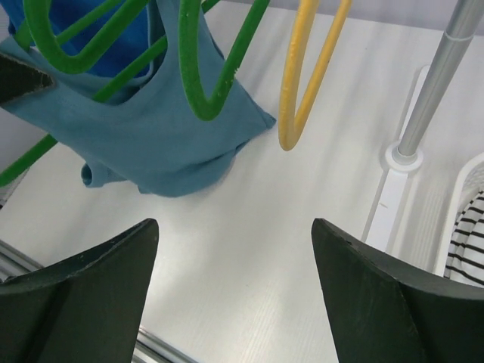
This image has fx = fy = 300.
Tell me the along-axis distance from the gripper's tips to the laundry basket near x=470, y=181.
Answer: 18.4 cm.
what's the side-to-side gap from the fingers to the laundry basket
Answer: 32.2 cm to the right.
